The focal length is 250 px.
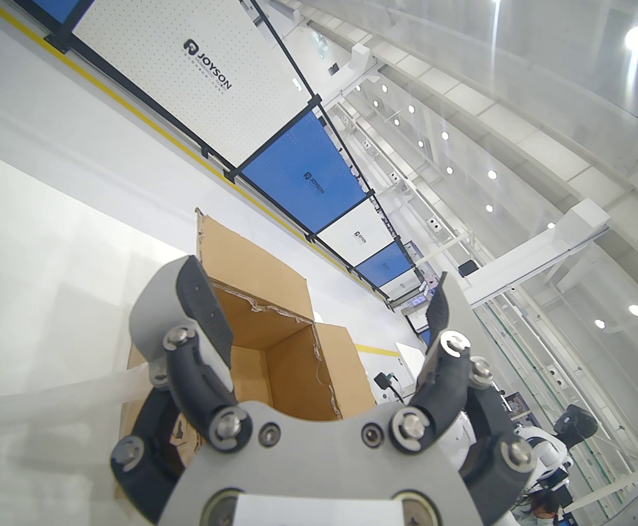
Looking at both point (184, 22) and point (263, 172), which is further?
point (263, 172)

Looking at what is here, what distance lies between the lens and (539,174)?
4300 mm

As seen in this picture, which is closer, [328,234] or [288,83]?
[288,83]

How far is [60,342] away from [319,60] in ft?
24.649

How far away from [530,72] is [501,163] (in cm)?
165.4

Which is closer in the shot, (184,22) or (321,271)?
(184,22)

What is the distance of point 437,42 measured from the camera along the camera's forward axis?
4640 mm

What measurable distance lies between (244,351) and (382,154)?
6.938m

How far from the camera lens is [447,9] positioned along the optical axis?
400.4 centimetres

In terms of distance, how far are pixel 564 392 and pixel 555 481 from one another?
5512 mm

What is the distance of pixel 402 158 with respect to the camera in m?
6.735

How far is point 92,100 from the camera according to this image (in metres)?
1.388

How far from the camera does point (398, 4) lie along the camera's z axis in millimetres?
4725

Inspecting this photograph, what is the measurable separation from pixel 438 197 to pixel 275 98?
568.0cm

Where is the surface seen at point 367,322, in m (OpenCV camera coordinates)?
(0.684, 0.840, 3.452)

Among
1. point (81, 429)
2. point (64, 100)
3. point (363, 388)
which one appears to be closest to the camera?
point (81, 429)

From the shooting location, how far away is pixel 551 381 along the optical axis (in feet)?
16.463

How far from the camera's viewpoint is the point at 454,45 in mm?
4403

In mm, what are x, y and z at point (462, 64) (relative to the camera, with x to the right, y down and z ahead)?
(2830, -3932, 4527)

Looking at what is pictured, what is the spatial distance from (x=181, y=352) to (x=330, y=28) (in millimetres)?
8575

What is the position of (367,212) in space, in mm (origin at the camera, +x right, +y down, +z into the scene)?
(643, -674, 3249)

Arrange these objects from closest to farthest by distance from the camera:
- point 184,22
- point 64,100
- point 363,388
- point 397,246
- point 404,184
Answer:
point 363,388 < point 64,100 < point 184,22 < point 397,246 < point 404,184

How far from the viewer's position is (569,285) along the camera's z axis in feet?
15.511
